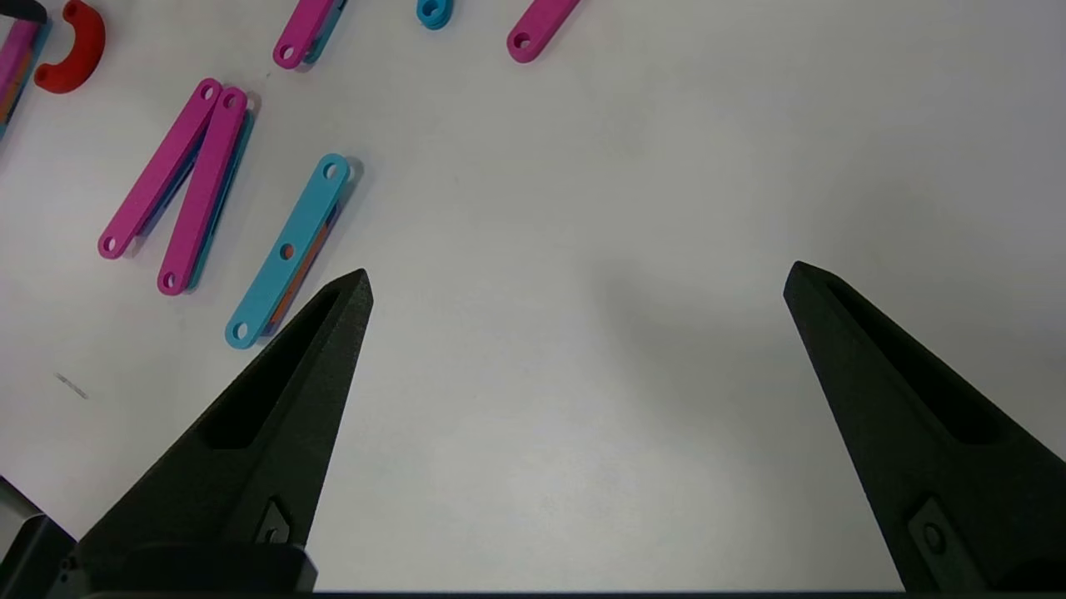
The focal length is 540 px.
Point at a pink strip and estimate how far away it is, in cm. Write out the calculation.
Location: (186, 130)
Endpoints: (104, 257), (217, 82)
Size in the image = √((217 - 104)² + (257 - 82)²) = 208 px
Actual size ≈ 12.8 cm
Depth = focal length · actual size / size in the image = 540 · 12.8 / 208 = 33.2 cm
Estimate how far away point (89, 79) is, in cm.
37.6
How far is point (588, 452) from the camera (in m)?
0.244
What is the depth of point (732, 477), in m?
0.226
